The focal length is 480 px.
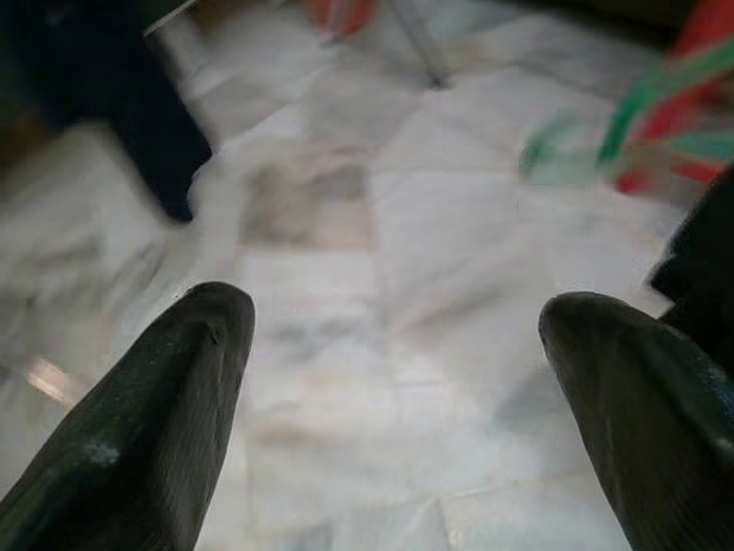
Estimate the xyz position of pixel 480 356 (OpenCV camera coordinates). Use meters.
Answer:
(0.191, 0.136, 0.809)

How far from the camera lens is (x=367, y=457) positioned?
0.769m

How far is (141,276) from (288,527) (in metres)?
0.579

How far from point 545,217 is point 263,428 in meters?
0.637

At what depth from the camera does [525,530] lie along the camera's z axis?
684mm

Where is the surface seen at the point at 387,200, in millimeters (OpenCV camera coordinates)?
(42, -151, 982)

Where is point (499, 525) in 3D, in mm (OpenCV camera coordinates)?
(192, 364, 692)

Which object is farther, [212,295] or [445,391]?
[445,391]

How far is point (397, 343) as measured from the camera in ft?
2.764

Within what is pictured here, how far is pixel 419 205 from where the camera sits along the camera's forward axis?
964 mm

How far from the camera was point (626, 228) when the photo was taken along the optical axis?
2.866 feet

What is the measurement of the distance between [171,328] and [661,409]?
0.071 m

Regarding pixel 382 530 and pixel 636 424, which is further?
pixel 382 530

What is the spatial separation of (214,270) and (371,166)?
15.45 inches

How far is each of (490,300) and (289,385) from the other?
384mm

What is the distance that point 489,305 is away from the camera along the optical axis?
2.770 feet

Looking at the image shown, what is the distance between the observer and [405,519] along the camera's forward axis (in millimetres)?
717

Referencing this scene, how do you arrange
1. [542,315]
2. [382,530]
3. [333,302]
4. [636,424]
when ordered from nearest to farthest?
[636,424]
[542,315]
[382,530]
[333,302]

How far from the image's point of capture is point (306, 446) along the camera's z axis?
0.789 meters

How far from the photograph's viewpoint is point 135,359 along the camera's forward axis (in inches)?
2.62

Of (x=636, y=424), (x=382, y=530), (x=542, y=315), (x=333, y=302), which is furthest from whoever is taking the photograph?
(x=333, y=302)

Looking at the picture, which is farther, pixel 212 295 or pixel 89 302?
pixel 89 302

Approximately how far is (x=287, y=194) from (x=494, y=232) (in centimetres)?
44.2
